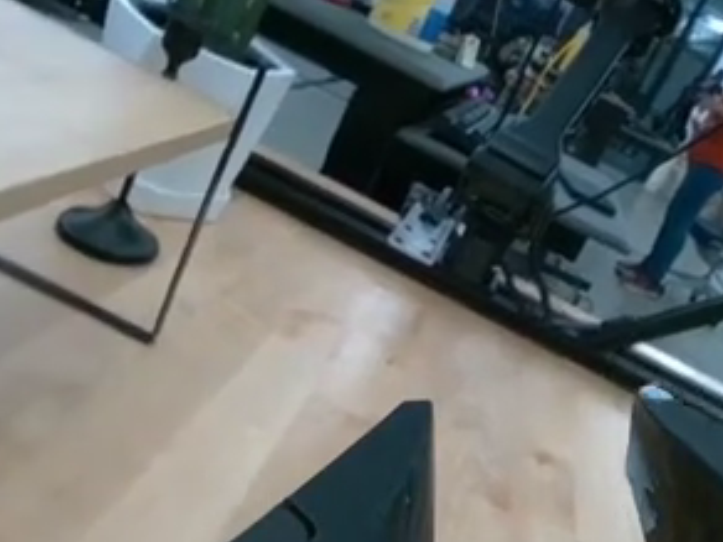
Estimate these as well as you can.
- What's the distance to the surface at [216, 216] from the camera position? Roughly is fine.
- 70 cm
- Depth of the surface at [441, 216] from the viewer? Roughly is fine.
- 91 cm
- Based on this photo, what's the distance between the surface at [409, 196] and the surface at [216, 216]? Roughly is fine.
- 48 cm
